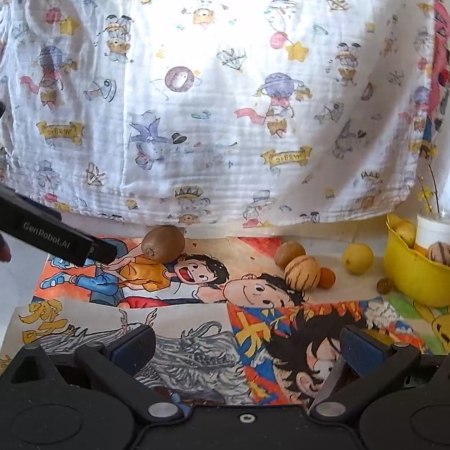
Were this image turned on its side clockwise, would the yellow lemon-like fruit at <358, 258> be shown above or below the small dark round fruit at <162, 244>?
Below.
If a robot mixed up left and right and fetched what it thought was the right one of the yellow lemon-like fruit at <358, 258> and the small dark round fruit at <162, 244> in this image, which would it bring, the yellow lemon-like fruit at <358, 258> or the small dark round fruit at <162, 244>?
The small dark round fruit.
To push the yellow bowl at <430, 282> out of the shot without it ever being centred, should the camera turn right or left?
Left.
In a left-right mirrored copy of this photo, which side shows the yellow bowl at <430, 282>, left or right?
Left.
